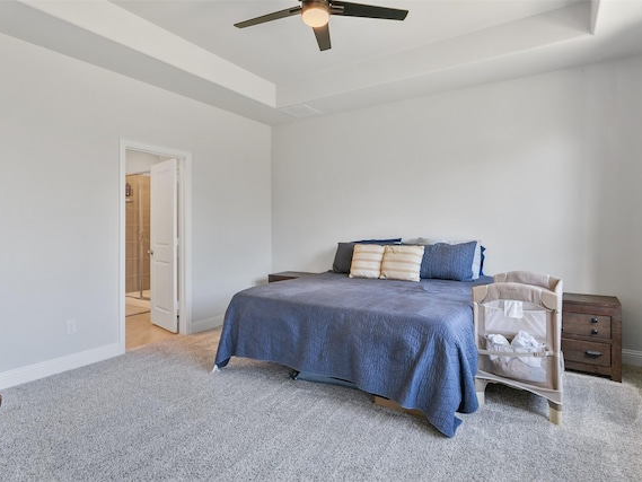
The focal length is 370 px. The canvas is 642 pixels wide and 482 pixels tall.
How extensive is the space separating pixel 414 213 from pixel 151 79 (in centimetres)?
298

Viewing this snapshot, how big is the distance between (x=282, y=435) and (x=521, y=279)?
1.83 metres

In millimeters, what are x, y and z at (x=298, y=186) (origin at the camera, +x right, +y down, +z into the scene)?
(-306, -727, 5019)

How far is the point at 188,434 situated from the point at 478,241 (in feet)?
10.1

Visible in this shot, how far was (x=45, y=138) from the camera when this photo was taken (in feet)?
9.65

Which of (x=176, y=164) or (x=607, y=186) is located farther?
(x=176, y=164)

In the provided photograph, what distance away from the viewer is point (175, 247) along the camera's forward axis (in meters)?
4.14

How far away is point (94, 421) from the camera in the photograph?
2.21m

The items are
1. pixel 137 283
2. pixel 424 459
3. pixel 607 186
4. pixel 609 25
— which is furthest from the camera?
pixel 137 283

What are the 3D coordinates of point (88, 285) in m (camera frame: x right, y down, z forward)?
(-2.04, 0.39, 3.25)

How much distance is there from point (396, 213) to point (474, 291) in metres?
2.08

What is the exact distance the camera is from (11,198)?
2758 mm

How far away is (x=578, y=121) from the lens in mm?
3330

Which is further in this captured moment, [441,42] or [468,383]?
[441,42]

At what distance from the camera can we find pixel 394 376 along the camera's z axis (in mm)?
2225

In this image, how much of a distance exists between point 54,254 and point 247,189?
235 centimetres

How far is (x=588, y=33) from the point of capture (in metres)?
2.80

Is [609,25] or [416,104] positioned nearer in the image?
[609,25]

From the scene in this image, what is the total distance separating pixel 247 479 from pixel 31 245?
2477 mm

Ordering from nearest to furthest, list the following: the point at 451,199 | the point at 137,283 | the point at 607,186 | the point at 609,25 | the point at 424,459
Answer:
the point at 424,459 < the point at 609,25 < the point at 607,186 < the point at 451,199 < the point at 137,283

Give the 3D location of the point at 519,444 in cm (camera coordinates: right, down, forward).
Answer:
(103, 105, 196)

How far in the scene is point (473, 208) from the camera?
3.82 metres

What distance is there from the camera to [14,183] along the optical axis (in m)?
2.77
